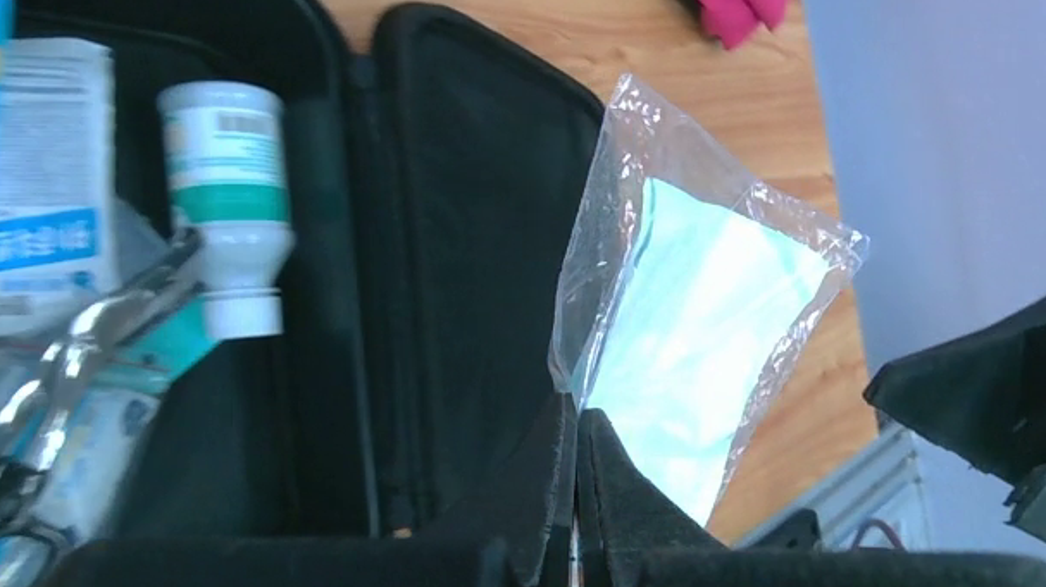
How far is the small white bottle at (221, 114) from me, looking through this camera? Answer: 28.6 centimetres
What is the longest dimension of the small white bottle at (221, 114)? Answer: 9.9 centimetres
